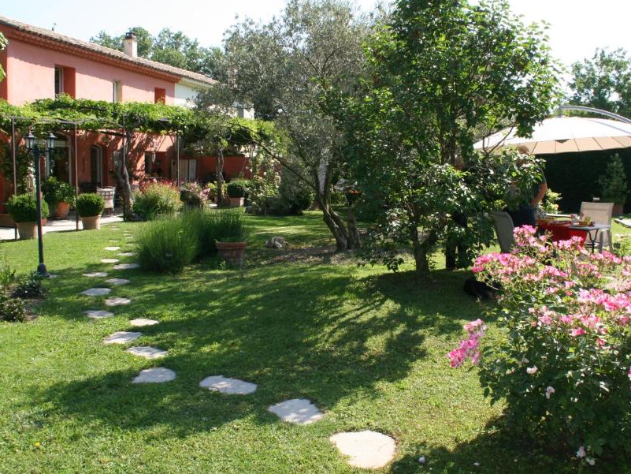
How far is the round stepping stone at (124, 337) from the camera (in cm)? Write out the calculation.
Edge pixels: (105, 338), (138, 337)
Real size ≈ 32.4 cm
Apparent size = √((138 − 105)² + (338 − 337)²) = 33 px
Focal length ≈ 560 px
Depth = focal length × real size ÷ apparent size = 560 × 32.4 ÷ 33 = 549.8 cm
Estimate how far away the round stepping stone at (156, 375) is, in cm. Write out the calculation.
Edge pixels: (133, 378), (176, 376)
Real size ≈ 33.6 cm
Apparent size = √((176 − 133)² + (378 − 376)²) = 43 px
Depth = focal length × real size ÷ apparent size = 560 × 33.6 ÷ 43 = 437.6 cm
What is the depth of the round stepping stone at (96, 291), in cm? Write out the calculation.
Edge pixels: (82, 293), (111, 290)
Real size ≈ 37.2 cm
Apparent size = √((111 − 82)² + (293 − 290)²) = 29 px
Depth = focal length × real size ÷ apparent size = 560 × 37.2 ÷ 29 = 718.3 cm
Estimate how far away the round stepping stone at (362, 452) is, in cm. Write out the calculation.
Edge pixels: (330, 442), (395, 442)
Real size ≈ 38.3 cm
Apparent size = 395 − 330 = 65 px
Depth = focal length × real size ÷ apparent size = 560 × 38.3 ÷ 65 = 330.0 cm
